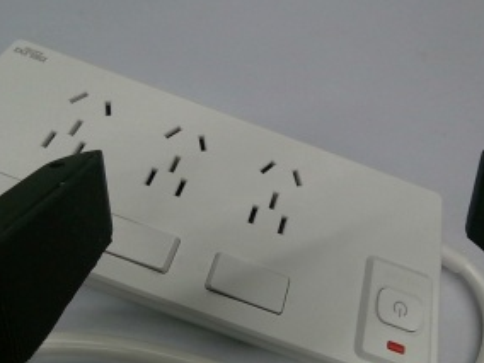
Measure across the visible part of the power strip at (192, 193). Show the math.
Actual size ≈ 8.5 cm
Endpoints: (152, 305), (221, 114)
Size in pixels = √((221 - 152)² + (305 - 114)²) = 203 px
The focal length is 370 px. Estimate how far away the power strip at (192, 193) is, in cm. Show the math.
Depth = focal length × actual size / size in pixels = 370 × 8.5 / 203 = 15.5 cm
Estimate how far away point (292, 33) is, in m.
0.240
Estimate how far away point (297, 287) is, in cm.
14.0
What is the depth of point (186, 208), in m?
0.147
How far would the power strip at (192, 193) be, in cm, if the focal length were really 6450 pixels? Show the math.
Depth = focal length × actual size / size in pixels = 6450 × 8.5 / 203 = 270.1 cm
